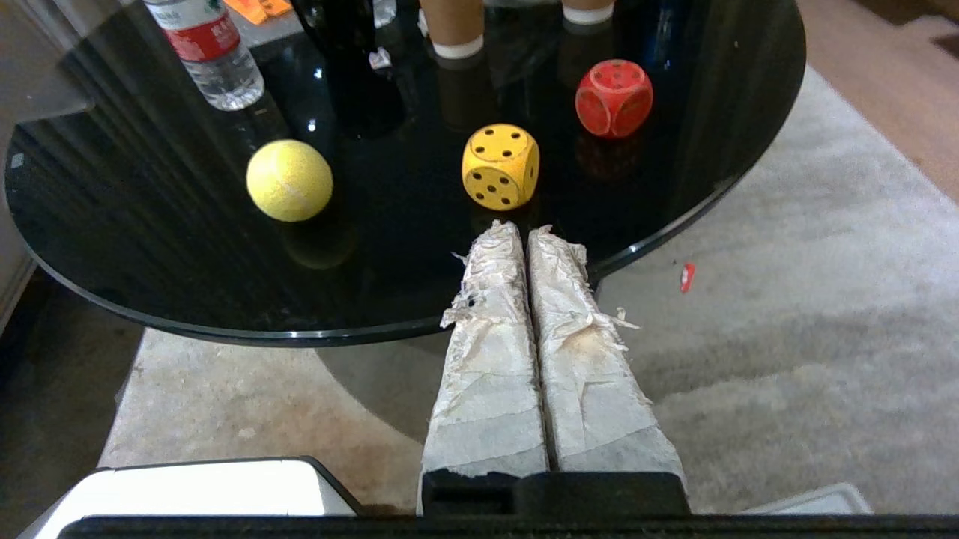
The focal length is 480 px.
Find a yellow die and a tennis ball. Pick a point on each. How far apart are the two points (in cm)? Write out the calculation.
Yellow die: pixel (500, 166), depth ≈ 34.8 cm
Tennis ball: pixel (288, 180), depth ≈ 35.9 cm
Gap across the image ≈ 15.8 cm
Depth gap = 35.9 − 34.8 = 1.1 cm
Total distance = √(gap across the image² + depth gap²) = √(15.8² + 1.1²) = 15.8 cm
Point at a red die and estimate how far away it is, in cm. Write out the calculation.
Location: (614, 97)
Edge pixels: (614, 59), (614, 139)
Apparent span = 139 − 59 = 80 px
Real span ≈ 6.6 cm
Depth = focal length × real span ÷ apparent span = 480 × 6.6 ÷ 80 = 39.6 cm
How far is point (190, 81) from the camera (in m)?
0.574
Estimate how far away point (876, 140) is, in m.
0.932
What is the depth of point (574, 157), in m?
0.414
